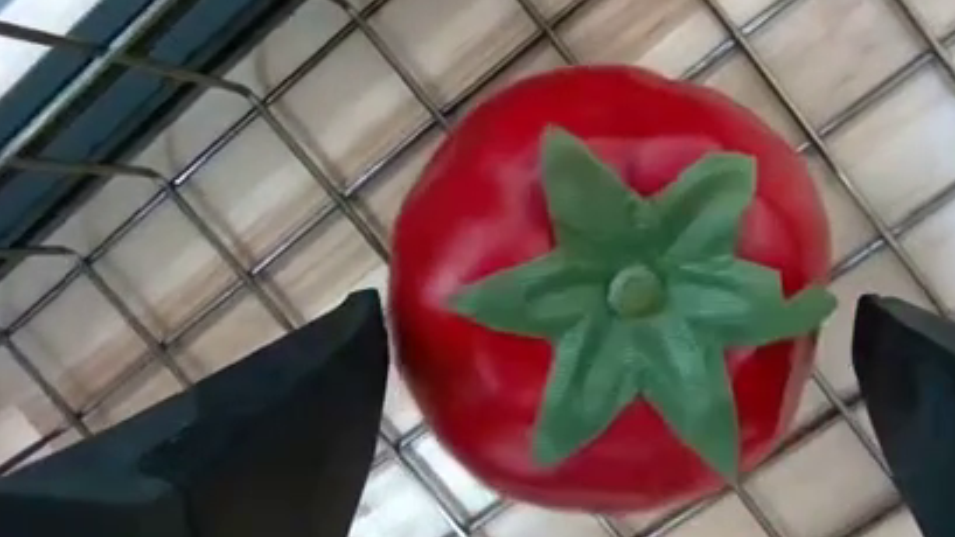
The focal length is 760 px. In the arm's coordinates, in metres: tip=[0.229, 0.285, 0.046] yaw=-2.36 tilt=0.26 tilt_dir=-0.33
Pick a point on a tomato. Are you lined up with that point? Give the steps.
Tomato: at (610, 286)
Spot straight below the gripper: (627, 325)
Error right in the image ≈ -0.002 m
Error up in the image ≈ 0.009 m
Image right, in the arm's axes = (cos(yaw), sin(yaw)) = (cos(-2.36), sin(-2.36)) = (-0.710, -0.704)
Image up, in the arm's axes = (-sin(yaw), cos(yaw)) = (0.704, -0.710)
Move = error right * image right + error up * image up = -0.002 * (-0.710, -0.704) + 0.009 * (0.704, -0.710) = (0.008, -0.005) m
Goal = tip + move = (0.229, 0.285) + (0.008, -0.005) = (0.237, 0.280) m
Length of the move = sqrt(0.008^2 + (-0.005)^2) = 0.009 m
Lined up (within 0.02 m)? 0.009 < 0.02, so yes
